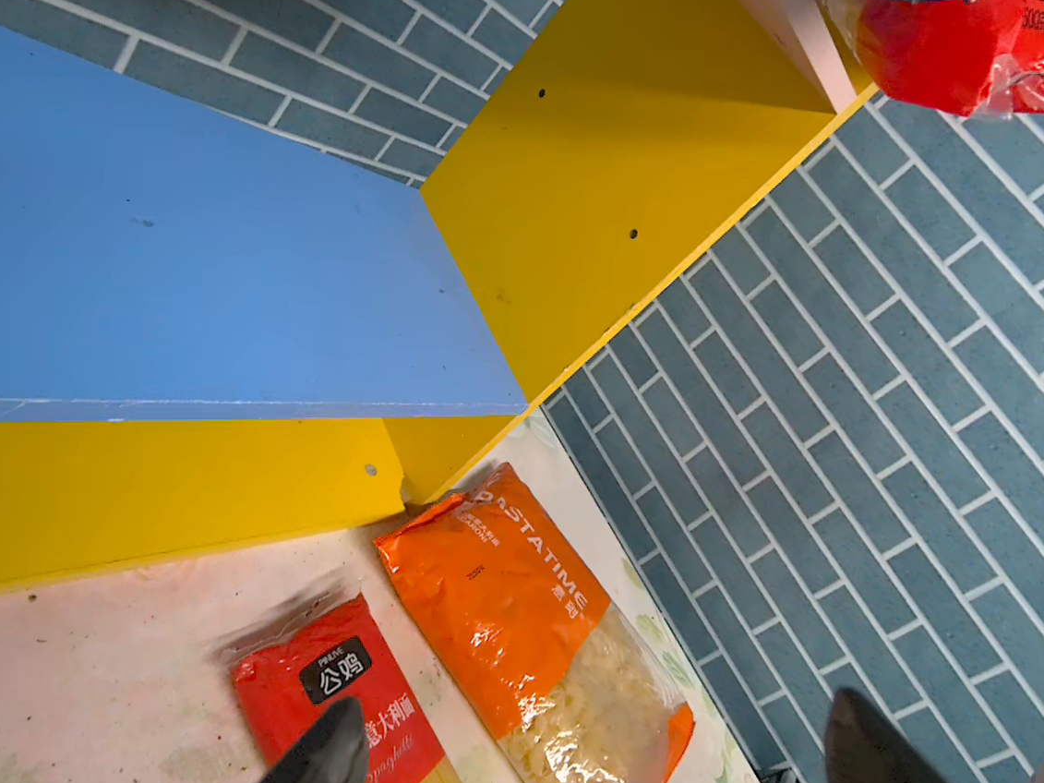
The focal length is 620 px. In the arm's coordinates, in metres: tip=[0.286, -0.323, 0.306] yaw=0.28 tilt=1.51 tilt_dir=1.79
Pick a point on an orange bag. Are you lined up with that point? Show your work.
Orange bag: at (520, 621)
Going straight down, the gripper lands: below the picture
Error right in the picture ≈ 0.171 m
Error up in the picture ≈ 0.237 m
Picture right, in the arm's axes = (cos(yaw), sin(yaw)) = (cos(0.28), sin(0.28)) = (0.961, 0.276)
Picture up, in the arm's axes = (-sin(yaw), cos(yaw)) = (-0.276, 0.961)
Move = error right × picture right + error up × picture up = 0.171 × (0.961, 0.276) + 0.237 × (-0.276, 0.961) = (0.099, 0.275) m
Goal = tip + move = (0.286, -0.323) + (0.099, 0.275) = (0.385, -0.048) m
Distance to move = √(0.099² + 0.275²) = 0.292 m
Lined up (within 0.02 m)? 0.292 ≥ 0.02, so no
